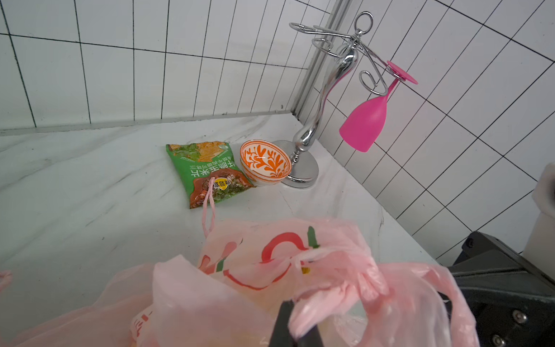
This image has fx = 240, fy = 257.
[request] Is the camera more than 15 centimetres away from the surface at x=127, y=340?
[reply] yes
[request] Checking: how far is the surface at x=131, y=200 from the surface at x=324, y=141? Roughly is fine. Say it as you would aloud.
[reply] sixty-one centimetres
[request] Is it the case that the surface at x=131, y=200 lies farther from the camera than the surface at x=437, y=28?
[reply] no
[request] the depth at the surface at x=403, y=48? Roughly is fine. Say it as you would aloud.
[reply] sixty centimetres
